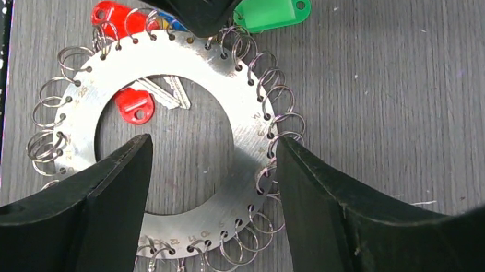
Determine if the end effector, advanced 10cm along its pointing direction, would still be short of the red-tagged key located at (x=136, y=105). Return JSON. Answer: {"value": false}
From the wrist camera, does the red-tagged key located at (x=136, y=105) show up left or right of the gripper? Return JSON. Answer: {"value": "left"}
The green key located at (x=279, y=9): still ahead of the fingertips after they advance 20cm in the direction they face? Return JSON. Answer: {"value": false}
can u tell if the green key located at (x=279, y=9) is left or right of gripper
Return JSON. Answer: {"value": "right"}
